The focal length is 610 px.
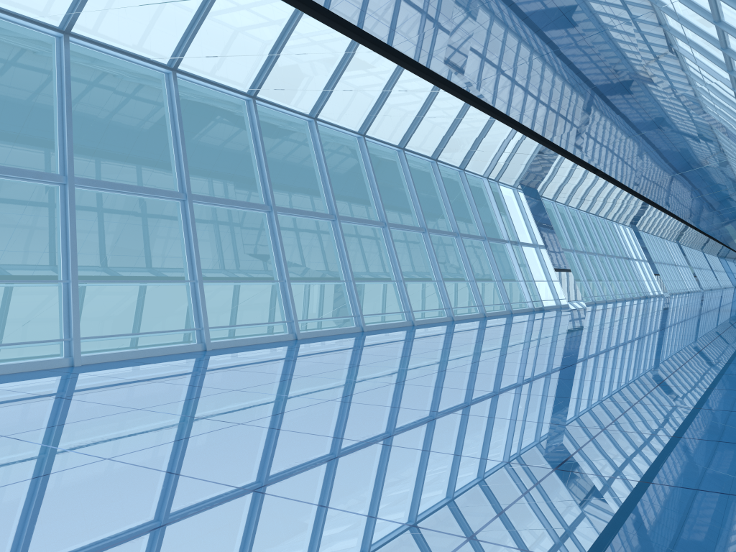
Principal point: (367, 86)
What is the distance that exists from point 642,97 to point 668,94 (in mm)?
541

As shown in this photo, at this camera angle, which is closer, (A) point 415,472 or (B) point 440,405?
(A) point 415,472

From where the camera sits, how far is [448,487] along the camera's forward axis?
2.61 meters

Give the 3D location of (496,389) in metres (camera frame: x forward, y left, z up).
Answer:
(5.05, -1.07, -2.52)

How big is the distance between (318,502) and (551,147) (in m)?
11.5

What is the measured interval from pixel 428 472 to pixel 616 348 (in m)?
6.34

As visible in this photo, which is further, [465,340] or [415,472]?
[465,340]

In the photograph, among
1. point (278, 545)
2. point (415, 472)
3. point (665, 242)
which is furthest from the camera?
point (665, 242)

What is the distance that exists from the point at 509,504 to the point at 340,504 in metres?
0.67

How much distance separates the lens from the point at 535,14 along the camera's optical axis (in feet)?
23.7

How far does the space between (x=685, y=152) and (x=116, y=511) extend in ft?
52.0

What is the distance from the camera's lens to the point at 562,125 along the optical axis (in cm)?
1143

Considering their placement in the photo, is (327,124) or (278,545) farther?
(327,124)

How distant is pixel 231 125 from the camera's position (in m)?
52.3

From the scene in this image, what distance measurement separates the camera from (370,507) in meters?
2.39

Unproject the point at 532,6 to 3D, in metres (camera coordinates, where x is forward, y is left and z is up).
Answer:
(7.03, -1.90, 0.93)

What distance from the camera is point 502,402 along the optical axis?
449cm

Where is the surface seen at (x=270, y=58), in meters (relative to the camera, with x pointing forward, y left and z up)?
(8.67, 1.39, 0.40)

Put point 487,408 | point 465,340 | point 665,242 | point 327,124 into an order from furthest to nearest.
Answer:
point 665,242 → point 327,124 → point 465,340 → point 487,408

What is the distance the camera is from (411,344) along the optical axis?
9.01 meters

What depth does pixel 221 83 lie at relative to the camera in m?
11.2

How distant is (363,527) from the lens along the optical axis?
86.3 inches

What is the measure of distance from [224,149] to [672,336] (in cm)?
4532
